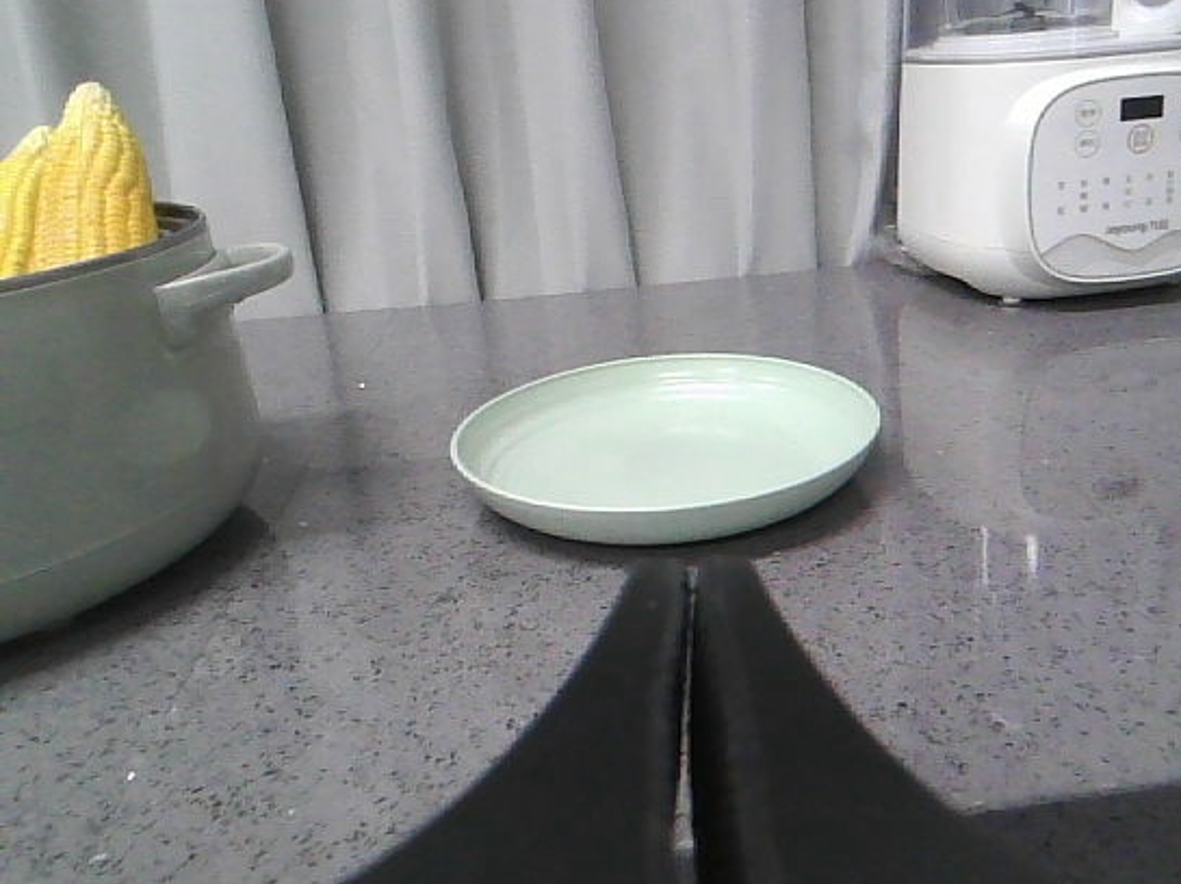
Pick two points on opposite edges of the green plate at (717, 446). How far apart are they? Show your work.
Real size ≈ 18.9 cm
Edge pixels: (454, 461), (874, 438)
Size in pixels = sqrt((874 - 454)^2 + (461 - 438)^2) = 421 px
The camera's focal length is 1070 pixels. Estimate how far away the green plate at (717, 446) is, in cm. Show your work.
Distance from the camera = focal length * real size / size in pixels = 1070 * 18.9 / 421 = 48.0 cm
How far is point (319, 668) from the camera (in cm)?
37.9
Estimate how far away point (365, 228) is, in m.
0.872
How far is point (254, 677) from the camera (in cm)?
37.7
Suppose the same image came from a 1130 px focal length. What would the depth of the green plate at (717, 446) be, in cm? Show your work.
Distance from the camera = focal length * real size / size in pixels = 1130 * 18.9 / 421 = 50.7 cm
